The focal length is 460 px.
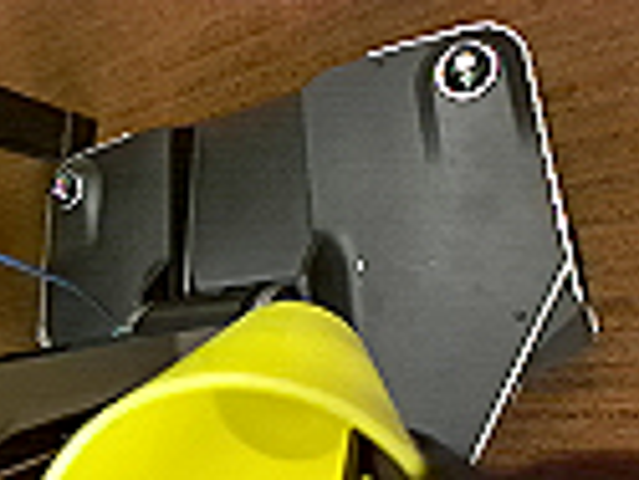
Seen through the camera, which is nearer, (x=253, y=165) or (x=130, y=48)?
(x=253, y=165)

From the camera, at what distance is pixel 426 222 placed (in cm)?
43.8

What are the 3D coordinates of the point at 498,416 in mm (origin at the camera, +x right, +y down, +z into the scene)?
(149, 147, 385)

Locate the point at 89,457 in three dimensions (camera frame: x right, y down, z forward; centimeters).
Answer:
(-4.9, 4.6, 9.7)

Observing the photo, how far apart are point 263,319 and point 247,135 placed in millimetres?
489

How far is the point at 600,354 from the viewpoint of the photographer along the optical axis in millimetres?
459

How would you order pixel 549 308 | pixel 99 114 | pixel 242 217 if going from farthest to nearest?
pixel 99 114, pixel 242 217, pixel 549 308

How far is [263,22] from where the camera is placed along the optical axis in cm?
67.2

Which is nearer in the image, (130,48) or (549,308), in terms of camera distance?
(549,308)

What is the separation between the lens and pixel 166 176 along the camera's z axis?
0.59 metres

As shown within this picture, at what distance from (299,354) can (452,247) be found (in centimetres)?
34.0

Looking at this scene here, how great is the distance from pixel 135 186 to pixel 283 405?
534 mm

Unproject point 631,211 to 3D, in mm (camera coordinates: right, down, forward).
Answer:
(310, -28, 461)

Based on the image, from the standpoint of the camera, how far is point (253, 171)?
0.58 metres

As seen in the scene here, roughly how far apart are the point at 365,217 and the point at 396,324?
110mm

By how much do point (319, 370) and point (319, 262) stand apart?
1.164ft

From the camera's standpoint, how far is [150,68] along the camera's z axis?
754 mm

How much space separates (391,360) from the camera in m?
0.42

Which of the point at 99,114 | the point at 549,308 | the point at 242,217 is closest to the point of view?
the point at 549,308

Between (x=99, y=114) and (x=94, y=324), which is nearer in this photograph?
(x=94, y=324)

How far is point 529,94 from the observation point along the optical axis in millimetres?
424

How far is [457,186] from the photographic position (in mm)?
433

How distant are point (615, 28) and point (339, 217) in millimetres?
345
